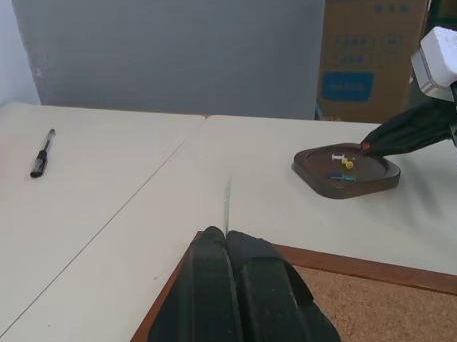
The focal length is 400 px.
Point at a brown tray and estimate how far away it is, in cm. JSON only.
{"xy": [377, 174], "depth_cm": 39.2}
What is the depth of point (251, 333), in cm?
6.1
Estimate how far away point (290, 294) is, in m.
0.067
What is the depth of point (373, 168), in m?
0.404
